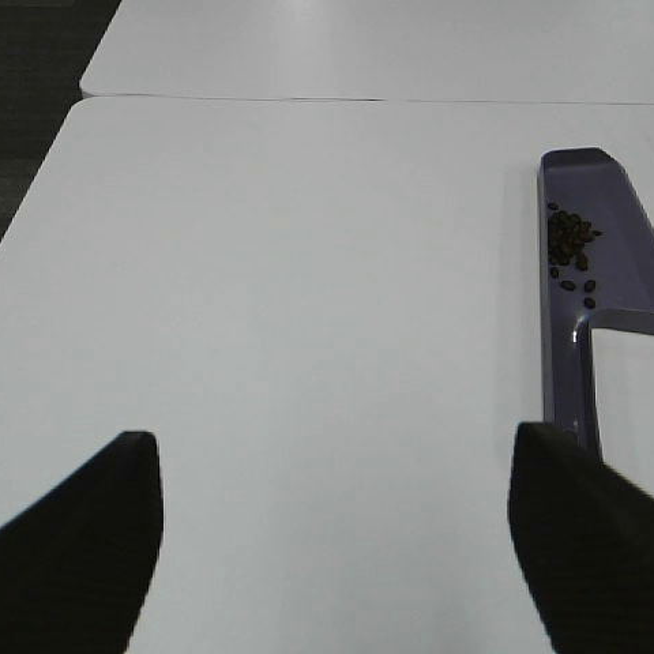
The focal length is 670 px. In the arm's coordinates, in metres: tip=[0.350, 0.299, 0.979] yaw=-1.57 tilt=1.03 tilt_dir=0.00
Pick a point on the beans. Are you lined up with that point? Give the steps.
Beans: at (568, 241)
Going straight down, the gripper lands: below the picture
Offset right in the picture ≈ 0.191 m
Offset up in the picture ≈ 0.307 m
Picture right, in the arm's axes = (cos(yaw), sin(yaw)) = (cos(-1.57), sin(-1.57)) = (0.001, -1.000)
Picture up, in the arm's axes = (-sin(yaw), cos(yaw)) = (1.000, 0.001)
Move = offset right · picture right + offset up · picture up = 0.191 · (0.001, -1.000) + 0.307 · (1.000, 0.001) = (0.307, -0.191) m
Target = tip + move = (0.350, 0.299) + (0.307, -0.191) = (0.657, 0.108) m
Length of the move = √(0.307² + (-0.191)²) = 0.362 m
Lined up (within 0.02 m)? 0.362 ≥ 0.02, so no
